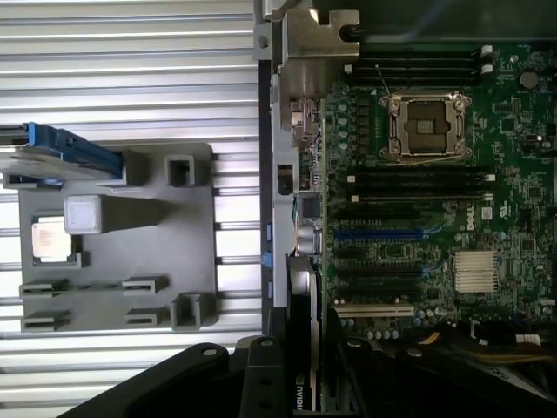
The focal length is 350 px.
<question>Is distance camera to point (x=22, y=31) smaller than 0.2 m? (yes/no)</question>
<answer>no</answer>
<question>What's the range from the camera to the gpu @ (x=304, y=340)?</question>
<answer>I'd say 0.139 m.</answer>
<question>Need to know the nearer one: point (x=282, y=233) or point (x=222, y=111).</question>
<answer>The nearer one is point (x=282, y=233).</answer>
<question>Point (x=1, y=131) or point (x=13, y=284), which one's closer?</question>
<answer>It looks like point (x=1, y=131) is nearer.</answer>
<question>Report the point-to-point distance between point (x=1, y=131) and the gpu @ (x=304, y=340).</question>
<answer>It's about 0.248 m.</answer>
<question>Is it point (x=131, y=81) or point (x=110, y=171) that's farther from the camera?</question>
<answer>Probably point (x=131, y=81).</answer>
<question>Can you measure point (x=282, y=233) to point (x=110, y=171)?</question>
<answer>0.208 m or so.</answer>
